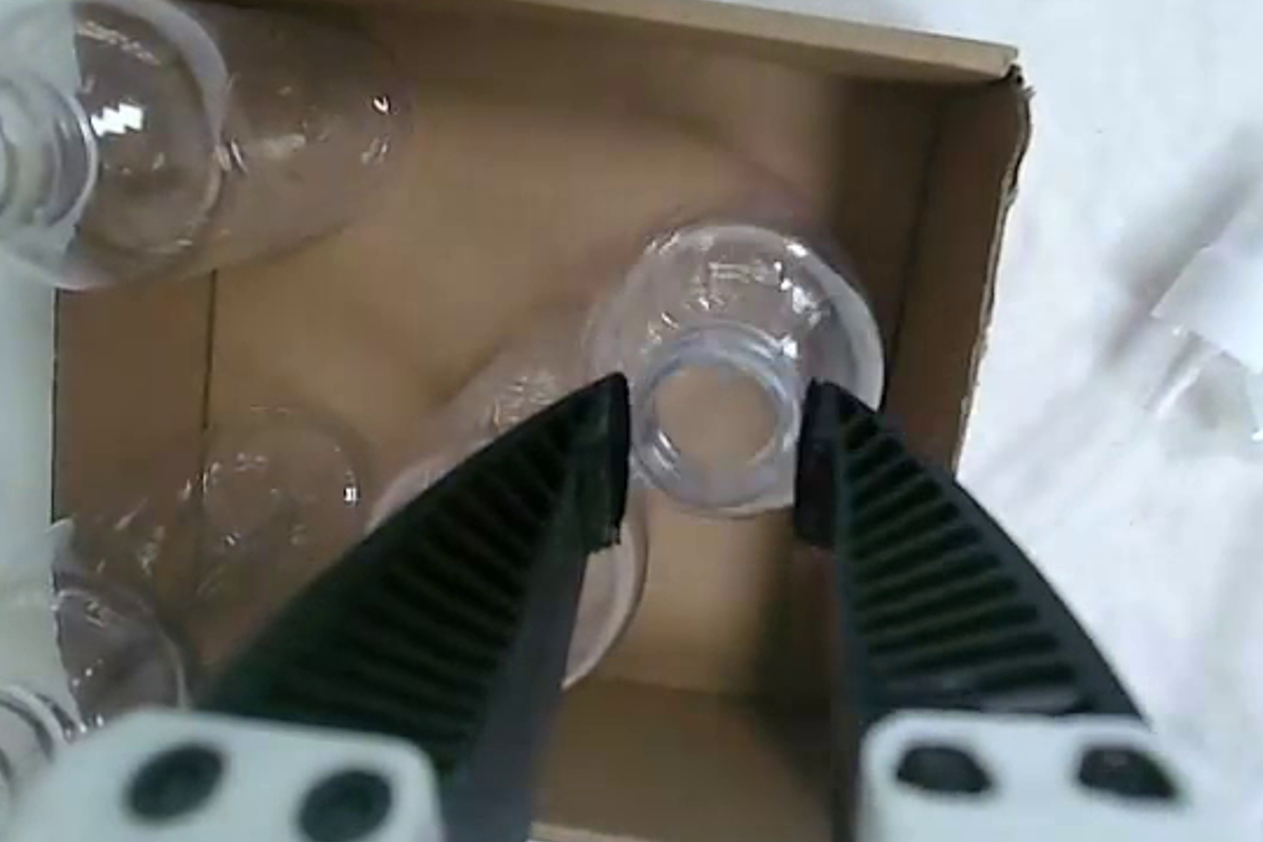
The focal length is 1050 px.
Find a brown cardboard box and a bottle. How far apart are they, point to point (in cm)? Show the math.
Brown cardboard box: at (583, 113), depth ≈ 22.9 cm
Bottle: at (127, 136), depth ≈ 15.4 cm
Offset in the image plane ≈ 6.0 cm
Depth offset = 22.9 - 15.4 = 7.5 cm
Straight-line distance = sqrt(offset in the image plane^2 + depth offset^2) = sqrt(6.0^2 + 7.5^2) = 9.6 cm
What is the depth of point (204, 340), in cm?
24.1
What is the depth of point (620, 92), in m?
0.228
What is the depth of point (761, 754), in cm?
22.7
